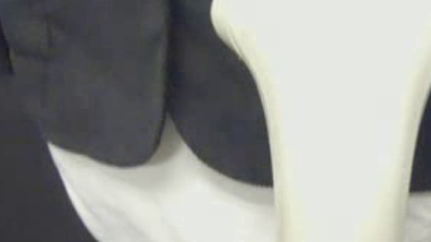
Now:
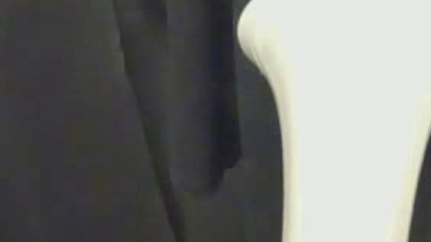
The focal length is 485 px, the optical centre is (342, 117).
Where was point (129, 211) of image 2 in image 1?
[33, 173]
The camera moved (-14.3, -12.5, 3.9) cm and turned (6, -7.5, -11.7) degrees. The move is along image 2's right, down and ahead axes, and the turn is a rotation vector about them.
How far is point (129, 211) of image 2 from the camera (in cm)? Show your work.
Match in image 1: (33, 173)
Lens distortion: too large to triangulate
Depth by eye ≈ 100.0 cm
